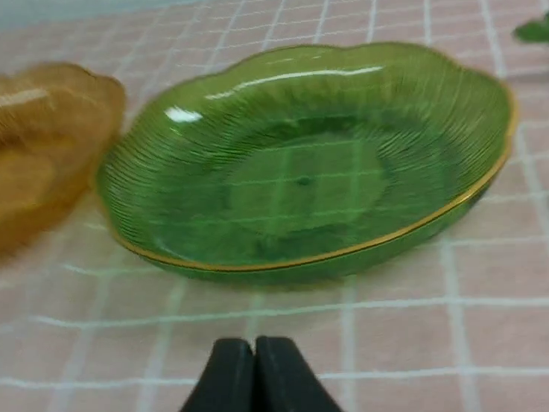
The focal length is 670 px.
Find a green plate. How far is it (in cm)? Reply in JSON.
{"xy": [305, 159], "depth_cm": 43.6}
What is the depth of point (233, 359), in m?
0.105
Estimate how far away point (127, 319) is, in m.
0.354
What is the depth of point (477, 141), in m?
0.384
